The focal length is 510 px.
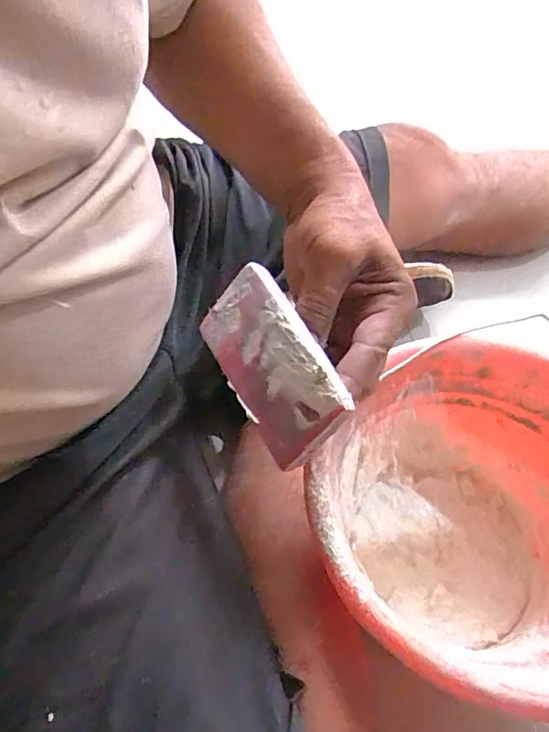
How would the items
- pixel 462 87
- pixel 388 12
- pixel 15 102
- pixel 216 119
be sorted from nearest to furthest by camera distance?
pixel 15 102 → pixel 216 119 → pixel 462 87 → pixel 388 12

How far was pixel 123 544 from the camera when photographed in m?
0.314

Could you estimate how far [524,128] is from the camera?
1.006 m

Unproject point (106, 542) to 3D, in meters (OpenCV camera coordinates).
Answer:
(-0.102, 0.107, 0.311)

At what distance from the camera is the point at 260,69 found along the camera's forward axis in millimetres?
356

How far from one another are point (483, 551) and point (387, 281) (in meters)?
0.285

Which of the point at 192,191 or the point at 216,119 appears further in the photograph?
the point at 192,191

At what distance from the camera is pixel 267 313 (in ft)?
0.995

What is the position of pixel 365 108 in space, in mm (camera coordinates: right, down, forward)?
(257, -725, 1438)

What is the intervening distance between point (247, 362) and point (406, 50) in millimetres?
1439

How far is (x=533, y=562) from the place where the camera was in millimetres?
436

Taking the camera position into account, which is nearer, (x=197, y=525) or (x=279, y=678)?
(x=279, y=678)

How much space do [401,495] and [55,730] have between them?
325 mm

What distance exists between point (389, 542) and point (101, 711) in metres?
0.284

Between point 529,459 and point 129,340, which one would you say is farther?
point 529,459

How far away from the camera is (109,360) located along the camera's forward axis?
0.311m

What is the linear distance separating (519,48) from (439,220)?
0.915 meters

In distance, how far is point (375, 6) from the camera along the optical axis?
1.490m

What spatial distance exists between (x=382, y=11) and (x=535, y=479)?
1528mm

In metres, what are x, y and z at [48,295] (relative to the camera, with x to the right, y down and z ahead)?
(-0.113, -0.036, 0.256)

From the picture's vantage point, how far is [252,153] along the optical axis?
0.381 m

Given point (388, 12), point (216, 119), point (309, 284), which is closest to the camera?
point (309, 284)

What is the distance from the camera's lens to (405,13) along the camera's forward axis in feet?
4.689
